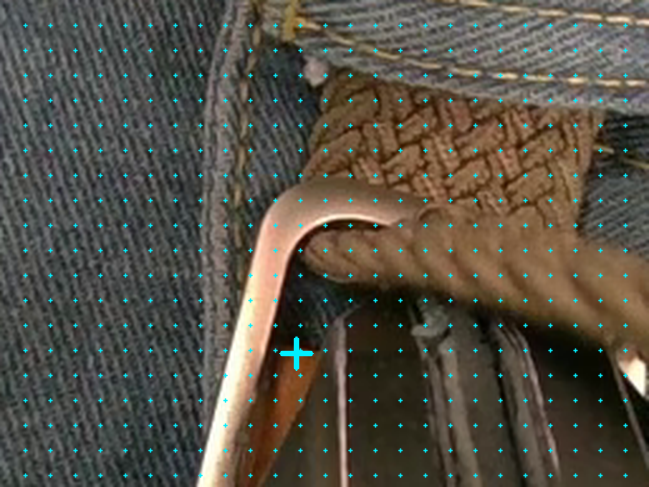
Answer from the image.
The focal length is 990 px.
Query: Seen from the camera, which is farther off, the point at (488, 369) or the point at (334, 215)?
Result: The point at (334, 215).
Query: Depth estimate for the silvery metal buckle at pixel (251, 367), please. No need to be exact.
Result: 0.09 m.
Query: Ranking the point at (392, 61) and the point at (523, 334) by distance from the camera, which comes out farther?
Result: The point at (392, 61).
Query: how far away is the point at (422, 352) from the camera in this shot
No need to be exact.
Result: 0.08 m.
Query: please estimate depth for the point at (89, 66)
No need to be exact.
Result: 0.11 m.
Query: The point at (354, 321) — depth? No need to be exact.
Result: 0.08 m.
